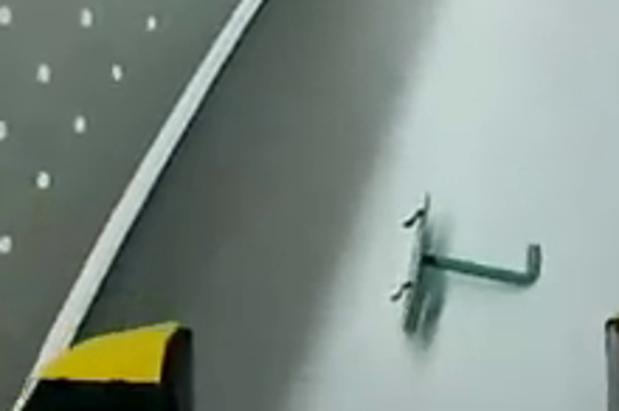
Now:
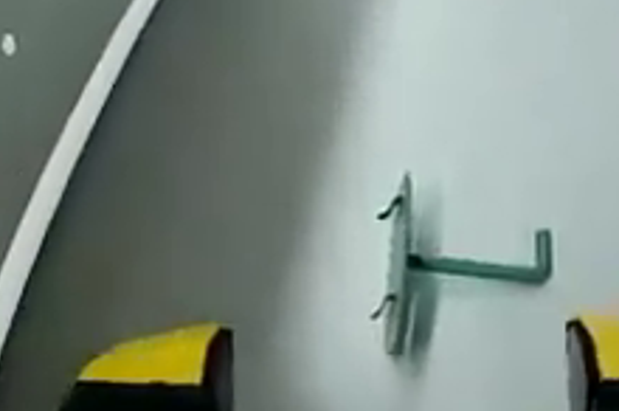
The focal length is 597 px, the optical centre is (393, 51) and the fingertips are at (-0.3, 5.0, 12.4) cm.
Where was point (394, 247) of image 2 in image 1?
[414, 250]
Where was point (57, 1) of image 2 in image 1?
[94, 37]
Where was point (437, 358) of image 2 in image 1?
[445, 347]
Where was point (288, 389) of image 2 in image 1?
[323, 377]
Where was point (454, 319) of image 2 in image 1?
[460, 313]
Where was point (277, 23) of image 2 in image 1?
[331, 73]
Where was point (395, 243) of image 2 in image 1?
[415, 247]
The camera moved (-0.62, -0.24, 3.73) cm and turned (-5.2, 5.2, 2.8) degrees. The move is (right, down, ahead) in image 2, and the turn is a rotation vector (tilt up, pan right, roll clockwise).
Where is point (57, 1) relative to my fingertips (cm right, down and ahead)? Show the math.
In image 1: (94, 37)
Lens distortion: too large to triangulate
Depth ≈ 16.8 cm
Right of the camera ≈ -10.7 cm
Down from the camera ≈ -1.6 cm
Offset = (right, down, depth) - fingertips = (-10.7, -1.6, 16.8) - (-0.3, 5.0, 12.4) = (-10.4, -6.6, 4.4) cm
Between the fingers? no
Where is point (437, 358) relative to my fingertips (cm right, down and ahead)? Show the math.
In image 1: (445, 347)
Lens distortion: large, but it has little effect on this depth
With the camera's turn undone = (445, 347) rotated by (5.2, -5.2, -2.8) degrees = (402, 280)
Shift in y = 280 - 358 = -78 px
Pixels from centre = 280 - 51 = 229 px
Depth = (focal length × move down - pixels from centre × move ahead) / shift = (597 × (-0.24) - 229 × 3.73) / (-78) = (-143.28 - 854.17) / (-78) = -997.45 / (-78) = 12.8 cm
Right of the camera ≈ 1.1 cm
Down from the camera ≈ 7.3 cm
Offset = (right, down, depth) - fingertips = (1.1, 7.3, 12.8) - (-0.3, 5.0, 12.4) = (1.4, 2.3, 0.4) cm
Between the fingers? no
